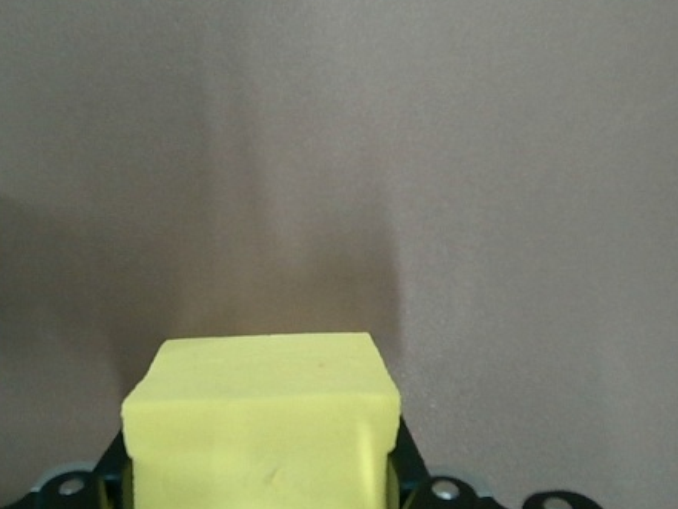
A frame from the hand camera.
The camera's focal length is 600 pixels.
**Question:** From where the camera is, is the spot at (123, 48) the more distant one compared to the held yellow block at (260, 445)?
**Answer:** yes

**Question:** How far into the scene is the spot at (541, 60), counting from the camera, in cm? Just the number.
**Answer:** 18.1

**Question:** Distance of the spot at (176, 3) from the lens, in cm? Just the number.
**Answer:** 16.9

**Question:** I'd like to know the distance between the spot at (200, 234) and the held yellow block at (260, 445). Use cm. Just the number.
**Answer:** 7.3

